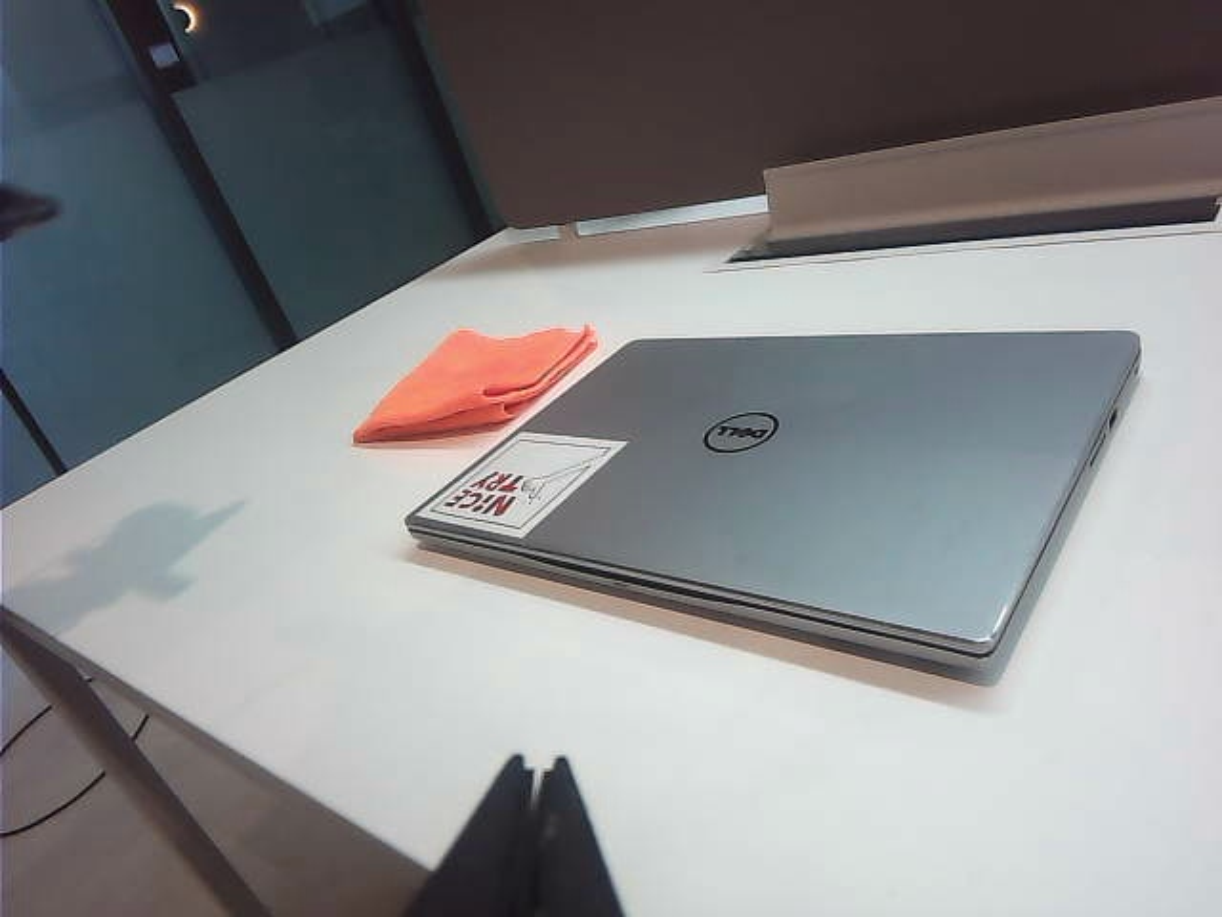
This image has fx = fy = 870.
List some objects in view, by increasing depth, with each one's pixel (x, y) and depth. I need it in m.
- gray laptop: [904, 495], 0.368 m
- orange cloth: [472, 379], 0.678 m

